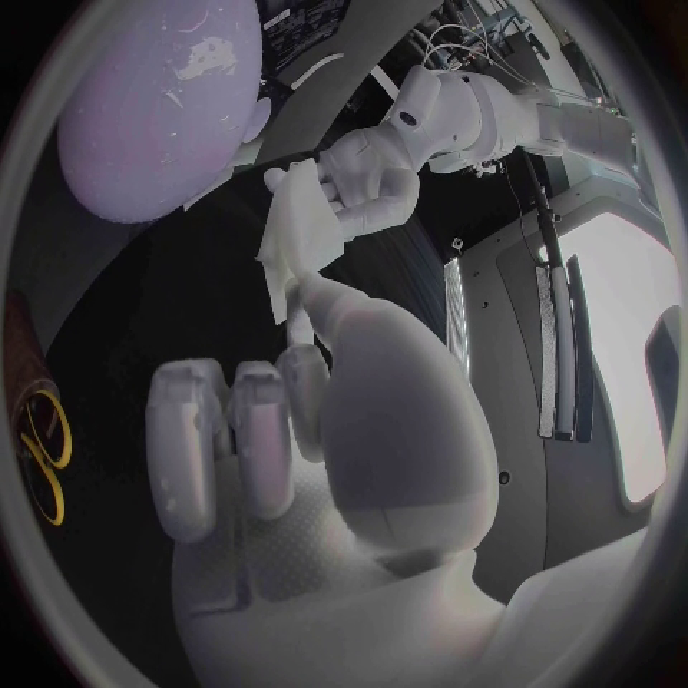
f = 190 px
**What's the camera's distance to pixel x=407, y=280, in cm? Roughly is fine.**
145 centimeters.

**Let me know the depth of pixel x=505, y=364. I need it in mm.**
Roughly 1303 millimeters.

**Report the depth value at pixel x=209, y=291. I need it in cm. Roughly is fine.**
53 centimeters or so.

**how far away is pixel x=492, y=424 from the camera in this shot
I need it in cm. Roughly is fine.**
Around 115 centimeters.

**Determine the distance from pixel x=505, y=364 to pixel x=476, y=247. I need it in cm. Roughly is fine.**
Roughly 160 centimeters in a straight line.

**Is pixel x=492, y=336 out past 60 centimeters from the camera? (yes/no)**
Yes.

